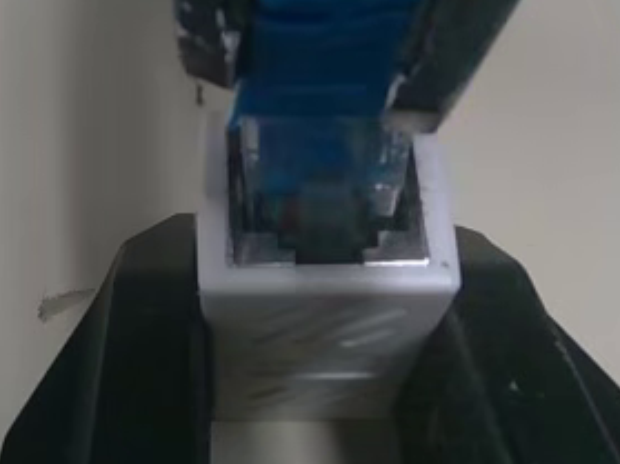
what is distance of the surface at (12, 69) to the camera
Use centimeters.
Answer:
About 12.1 cm
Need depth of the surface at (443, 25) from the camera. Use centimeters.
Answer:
About 5.9 cm
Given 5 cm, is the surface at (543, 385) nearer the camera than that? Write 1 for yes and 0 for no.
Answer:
0
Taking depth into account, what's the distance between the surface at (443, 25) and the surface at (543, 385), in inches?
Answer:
About 1.1 in
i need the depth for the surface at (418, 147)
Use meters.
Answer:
About 0.076 m
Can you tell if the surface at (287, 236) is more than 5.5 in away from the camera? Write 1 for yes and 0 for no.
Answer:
0
